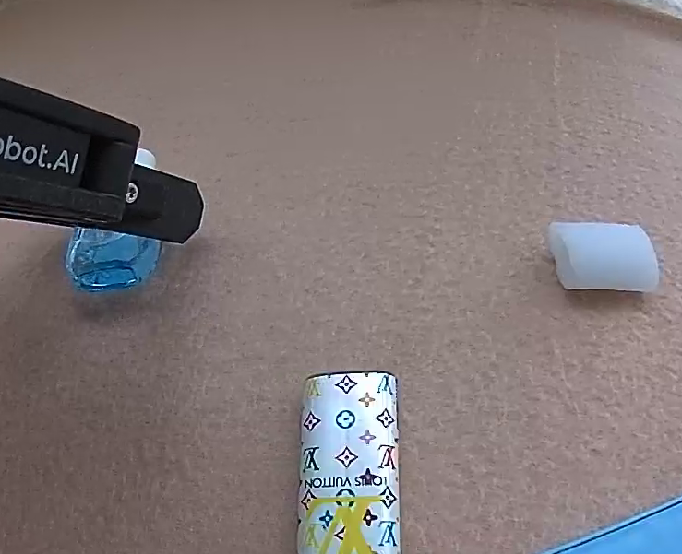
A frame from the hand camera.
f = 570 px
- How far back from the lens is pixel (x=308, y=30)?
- 9.7 inches
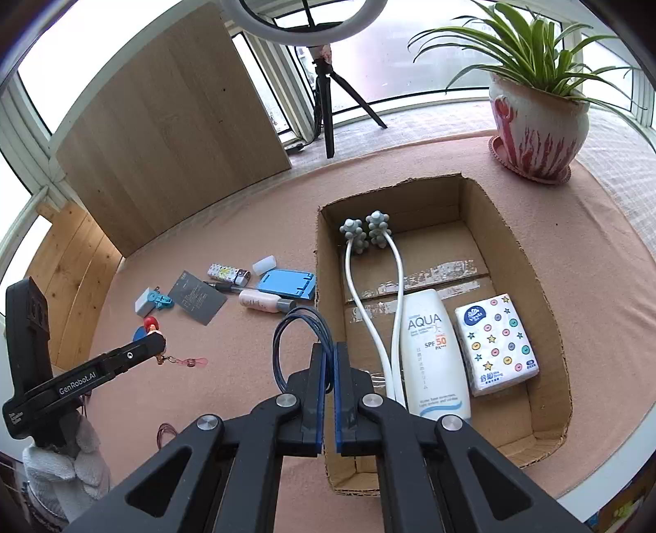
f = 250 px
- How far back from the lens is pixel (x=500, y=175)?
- 11.6 inches
